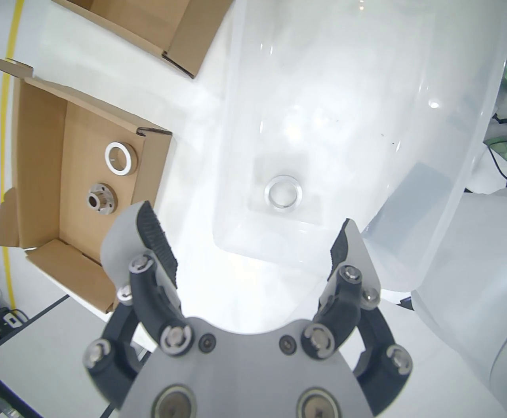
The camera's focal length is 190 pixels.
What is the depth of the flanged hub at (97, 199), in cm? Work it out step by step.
True size ≈ 4.9 cm
Edge pixels: (87, 199), (116, 199)
Apparent size = 116 - 87 = 29 px
Depth = focal length × true size / apparent size = 190 × 4.9 / 29 = 32.1 cm
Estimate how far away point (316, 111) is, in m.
0.222
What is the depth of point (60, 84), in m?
0.259
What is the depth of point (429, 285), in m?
0.227
